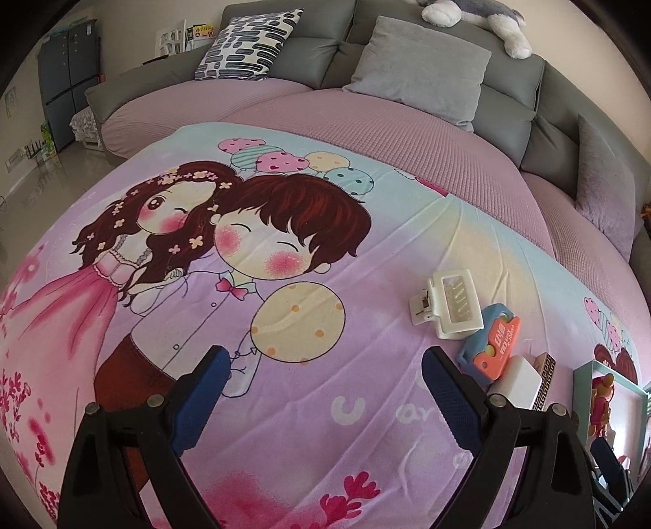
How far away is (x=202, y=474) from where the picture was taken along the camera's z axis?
101 millimetres

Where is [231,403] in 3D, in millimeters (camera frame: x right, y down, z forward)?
(-56, 75, 132)

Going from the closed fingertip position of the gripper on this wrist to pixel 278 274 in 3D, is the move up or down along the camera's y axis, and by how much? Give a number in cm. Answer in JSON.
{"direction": "up", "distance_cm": 4.0}

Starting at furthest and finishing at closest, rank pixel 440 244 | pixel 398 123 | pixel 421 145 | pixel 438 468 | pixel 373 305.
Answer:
pixel 398 123
pixel 421 145
pixel 440 244
pixel 373 305
pixel 438 468

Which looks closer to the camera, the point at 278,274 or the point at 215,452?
the point at 215,452

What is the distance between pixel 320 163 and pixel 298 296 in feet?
0.614

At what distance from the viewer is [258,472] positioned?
10.9 cm

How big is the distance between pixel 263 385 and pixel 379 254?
5.44 inches

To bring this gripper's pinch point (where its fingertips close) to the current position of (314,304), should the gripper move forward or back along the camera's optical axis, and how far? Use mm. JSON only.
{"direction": "forward", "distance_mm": 48}

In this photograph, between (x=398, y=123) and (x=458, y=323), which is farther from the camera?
(x=398, y=123)

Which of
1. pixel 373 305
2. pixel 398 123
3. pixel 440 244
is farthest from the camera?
pixel 398 123

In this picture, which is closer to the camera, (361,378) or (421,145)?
(361,378)

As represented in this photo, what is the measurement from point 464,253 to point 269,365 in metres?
0.211

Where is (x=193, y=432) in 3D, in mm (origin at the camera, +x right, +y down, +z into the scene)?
(-46, 53, 66)

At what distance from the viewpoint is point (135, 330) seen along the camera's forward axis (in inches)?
5.67

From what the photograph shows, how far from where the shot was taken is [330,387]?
14.7 centimetres

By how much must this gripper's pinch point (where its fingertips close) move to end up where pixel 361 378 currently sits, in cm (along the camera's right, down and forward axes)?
(2.4, 2.8, 2.1)

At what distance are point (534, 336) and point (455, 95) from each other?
2.243ft

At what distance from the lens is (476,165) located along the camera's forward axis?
1.285ft

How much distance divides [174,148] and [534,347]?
1.687 ft

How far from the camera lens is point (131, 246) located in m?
0.184

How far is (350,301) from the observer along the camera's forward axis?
18.3cm

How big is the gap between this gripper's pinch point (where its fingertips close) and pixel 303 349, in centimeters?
3.4

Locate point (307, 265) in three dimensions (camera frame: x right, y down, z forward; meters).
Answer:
(-0.013, -0.011, 0.195)

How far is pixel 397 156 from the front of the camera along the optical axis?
14.00 inches

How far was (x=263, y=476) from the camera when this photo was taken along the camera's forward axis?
108mm
